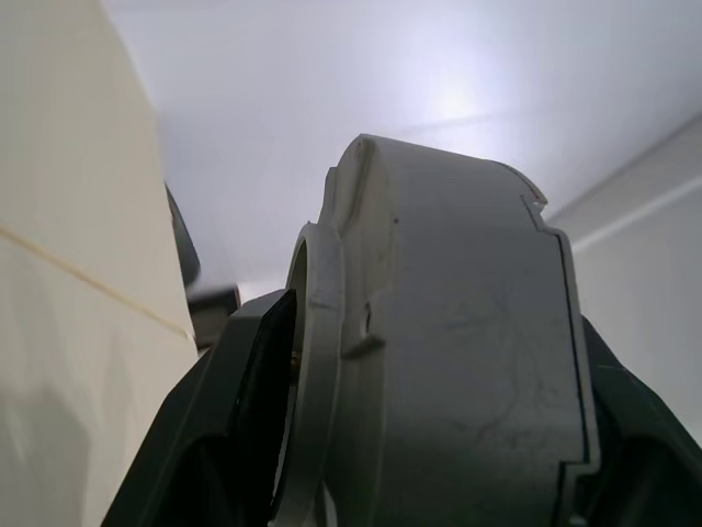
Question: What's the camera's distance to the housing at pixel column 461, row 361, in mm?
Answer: 62 millimetres

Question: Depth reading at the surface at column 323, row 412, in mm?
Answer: 69 millimetres

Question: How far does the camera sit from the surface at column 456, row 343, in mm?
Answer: 63 millimetres

